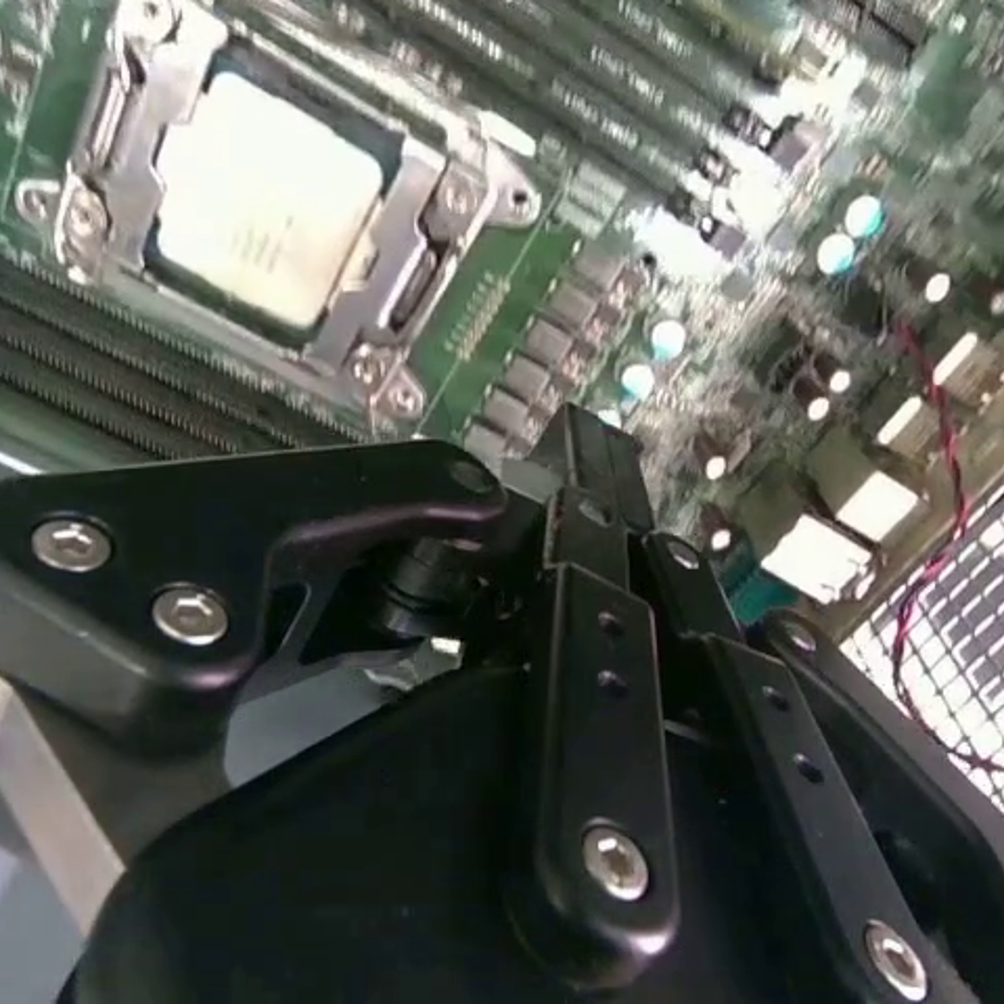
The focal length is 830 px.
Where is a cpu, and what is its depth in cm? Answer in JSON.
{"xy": [262, 185], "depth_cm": 17.9}
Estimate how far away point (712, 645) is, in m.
0.10
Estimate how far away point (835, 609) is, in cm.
21.0
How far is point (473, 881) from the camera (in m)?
0.07
